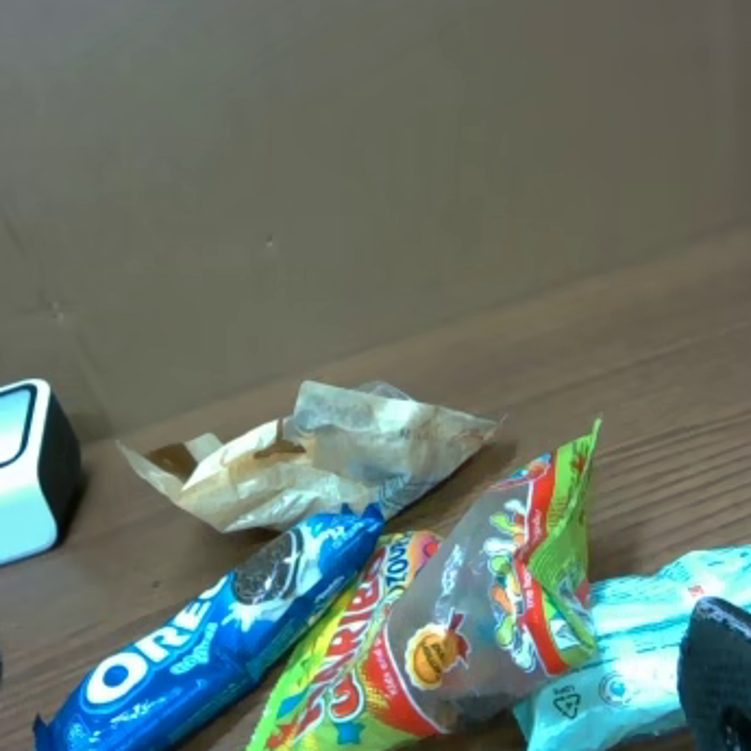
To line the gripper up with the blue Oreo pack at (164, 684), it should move 7.6 centimeters left and 18.2 centimeters down.
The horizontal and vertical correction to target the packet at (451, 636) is 4.0 centimeters right and 11.5 centimeters down.
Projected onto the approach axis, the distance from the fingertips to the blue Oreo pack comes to 15.3 centimeters.
